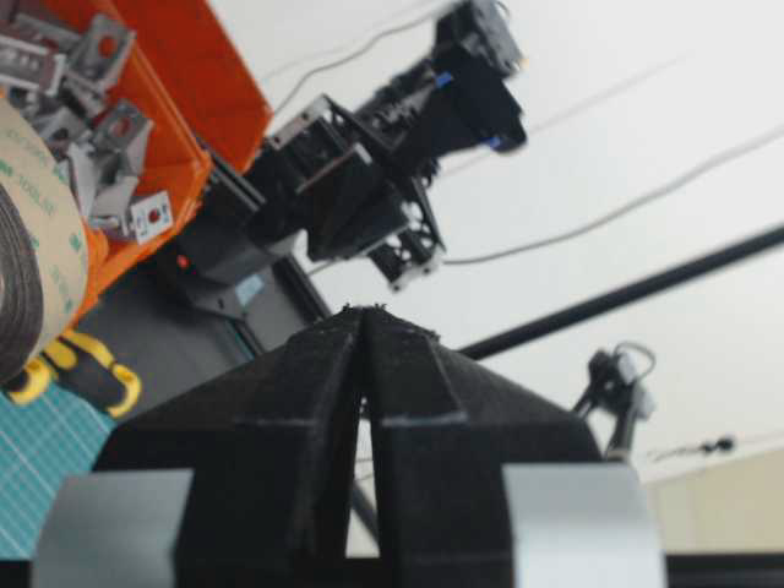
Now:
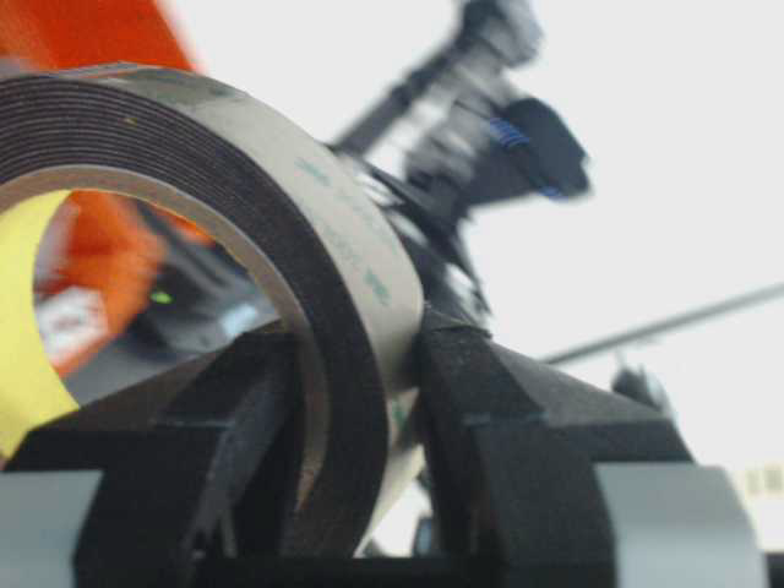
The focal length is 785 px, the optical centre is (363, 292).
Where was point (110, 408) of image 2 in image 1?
on the gripper
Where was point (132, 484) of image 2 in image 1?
on the gripper
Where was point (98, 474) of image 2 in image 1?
on the gripper
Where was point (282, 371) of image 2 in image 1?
on the gripper
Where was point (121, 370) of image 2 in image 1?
[161, 325]
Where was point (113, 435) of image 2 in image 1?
on the gripper
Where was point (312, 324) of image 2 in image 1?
moved
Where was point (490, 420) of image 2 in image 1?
on the gripper
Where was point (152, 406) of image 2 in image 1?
on the gripper
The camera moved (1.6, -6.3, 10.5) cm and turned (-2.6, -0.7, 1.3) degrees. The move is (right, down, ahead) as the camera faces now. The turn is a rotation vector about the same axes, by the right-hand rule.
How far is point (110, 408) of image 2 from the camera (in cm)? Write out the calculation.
In image 1: it moves with the camera, so can't triangulate
Depth: about 10.2 cm
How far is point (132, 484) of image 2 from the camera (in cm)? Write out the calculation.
In image 1: it moves with the camera, so can't triangulate
Depth: about 8.6 cm
